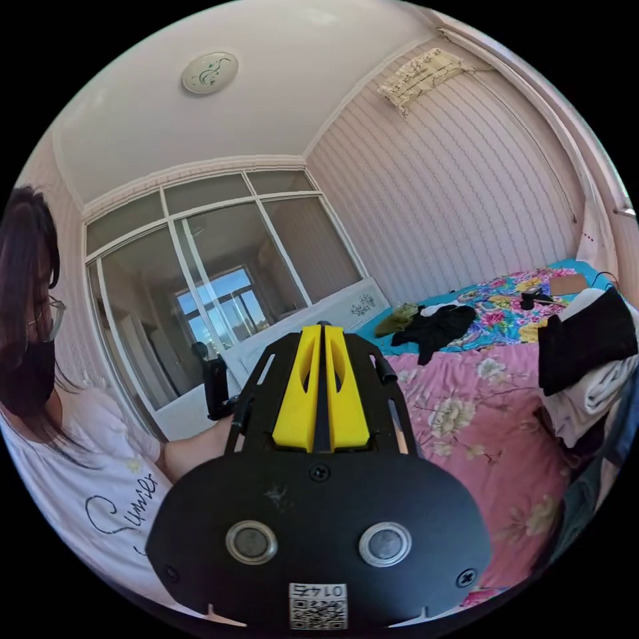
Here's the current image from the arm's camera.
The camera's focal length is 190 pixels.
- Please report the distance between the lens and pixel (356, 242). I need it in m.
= 2.285
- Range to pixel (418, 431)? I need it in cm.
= 55.7
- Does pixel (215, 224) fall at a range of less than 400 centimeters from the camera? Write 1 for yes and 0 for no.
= 1
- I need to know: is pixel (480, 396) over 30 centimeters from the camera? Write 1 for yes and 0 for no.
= 1
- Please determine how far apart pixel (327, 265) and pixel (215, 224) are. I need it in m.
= 1.393
